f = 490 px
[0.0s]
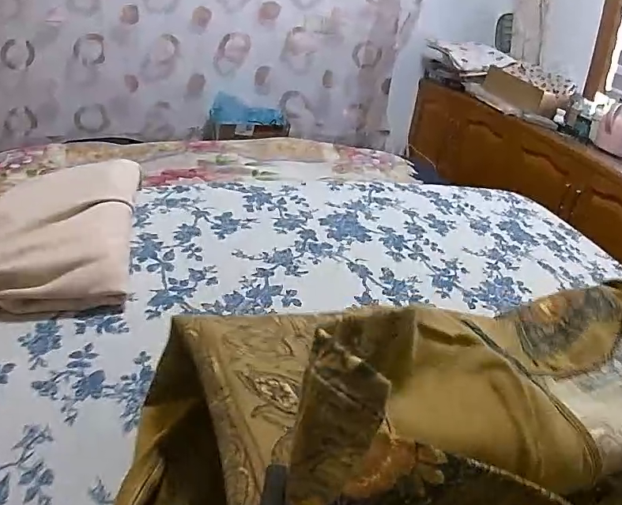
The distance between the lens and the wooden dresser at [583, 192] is 152.1cm.
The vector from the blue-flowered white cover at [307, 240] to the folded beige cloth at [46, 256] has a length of 22.8cm.
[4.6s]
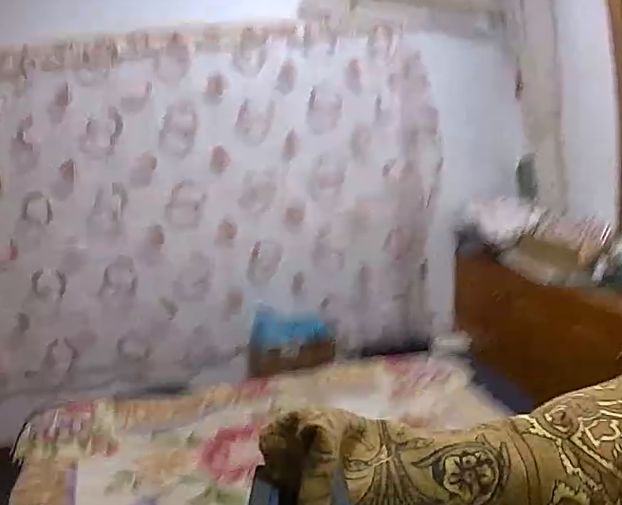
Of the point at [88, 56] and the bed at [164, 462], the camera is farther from the point at [88, 56].
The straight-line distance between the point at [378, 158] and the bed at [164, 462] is 162.8cm.
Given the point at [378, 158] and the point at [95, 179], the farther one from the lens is the point at [378, 158].
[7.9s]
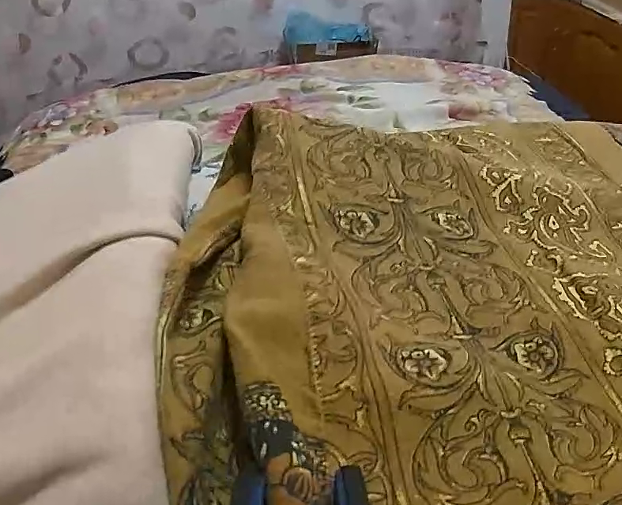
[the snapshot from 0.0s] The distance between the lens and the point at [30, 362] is 25.2cm.
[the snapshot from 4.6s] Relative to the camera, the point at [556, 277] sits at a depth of 177.9cm.
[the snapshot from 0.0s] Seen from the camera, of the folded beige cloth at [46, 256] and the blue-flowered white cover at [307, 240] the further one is the blue-flowered white cover.
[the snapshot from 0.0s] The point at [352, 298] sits 37.0cm from the camera.
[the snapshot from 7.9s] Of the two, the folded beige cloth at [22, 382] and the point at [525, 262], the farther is the point at [525, 262].
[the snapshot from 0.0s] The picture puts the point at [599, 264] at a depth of 53.5cm.
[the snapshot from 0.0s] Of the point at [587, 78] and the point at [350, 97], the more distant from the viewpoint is the point at [350, 97].
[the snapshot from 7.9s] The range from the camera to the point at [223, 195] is 20.8cm.
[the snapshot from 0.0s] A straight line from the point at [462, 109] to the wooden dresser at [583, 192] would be 80.1cm long.
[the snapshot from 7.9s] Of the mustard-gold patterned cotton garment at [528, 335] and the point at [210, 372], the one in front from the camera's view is the point at [210, 372].
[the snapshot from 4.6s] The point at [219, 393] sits 141.8cm from the camera.
